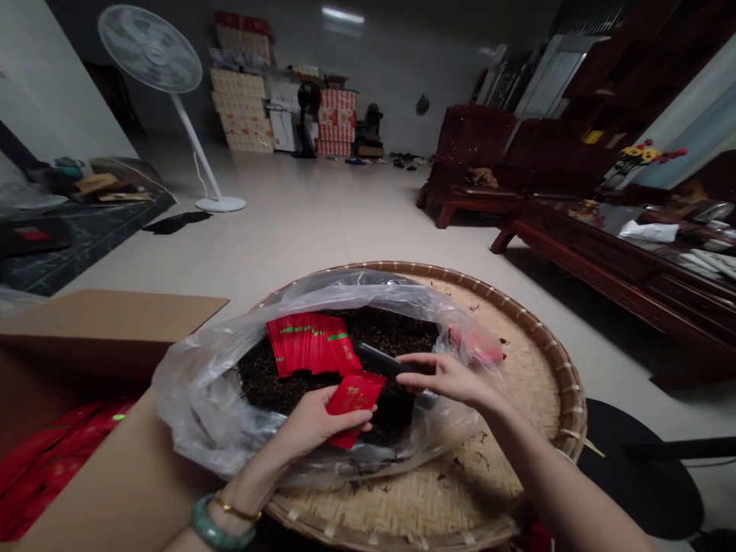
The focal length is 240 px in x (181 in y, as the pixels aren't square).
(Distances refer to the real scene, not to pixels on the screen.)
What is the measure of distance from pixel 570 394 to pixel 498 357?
0.160 metres

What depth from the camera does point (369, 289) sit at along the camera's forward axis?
436 millimetres

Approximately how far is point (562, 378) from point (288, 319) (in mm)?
551

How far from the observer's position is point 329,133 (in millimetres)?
4081

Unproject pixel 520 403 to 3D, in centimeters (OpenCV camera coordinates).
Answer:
(29.6, 32.7, 44.1)

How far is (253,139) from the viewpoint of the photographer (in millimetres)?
3702

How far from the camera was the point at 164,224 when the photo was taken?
5.401ft

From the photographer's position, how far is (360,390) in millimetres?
316

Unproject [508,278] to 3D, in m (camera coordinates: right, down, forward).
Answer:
(1.021, 0.026, 1.659)

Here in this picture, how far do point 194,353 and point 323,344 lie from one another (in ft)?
0.627

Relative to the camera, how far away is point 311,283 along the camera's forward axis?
49.9 centimetres

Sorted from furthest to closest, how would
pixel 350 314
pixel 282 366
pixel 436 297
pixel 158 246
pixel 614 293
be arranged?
pixel 158 246 > pixel 614 293 > pixel 350 314 > pixel 436 297 > pixel 282 366

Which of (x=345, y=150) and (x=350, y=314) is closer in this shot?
(x=350, y=314)

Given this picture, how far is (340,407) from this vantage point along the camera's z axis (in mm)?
308

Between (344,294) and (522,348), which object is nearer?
(344,294)

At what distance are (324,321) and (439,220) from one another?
6.147 feet

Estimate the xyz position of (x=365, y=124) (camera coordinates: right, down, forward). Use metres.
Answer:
(-0.041, -3.736, 4.457)

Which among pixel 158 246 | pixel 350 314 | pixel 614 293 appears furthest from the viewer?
pixel 158 246

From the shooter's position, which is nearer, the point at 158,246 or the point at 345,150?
the point at 158,246

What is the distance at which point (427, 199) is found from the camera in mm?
2244

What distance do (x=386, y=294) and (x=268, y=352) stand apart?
23.6cm

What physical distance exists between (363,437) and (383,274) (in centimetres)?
37.3

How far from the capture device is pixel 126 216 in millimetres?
1536
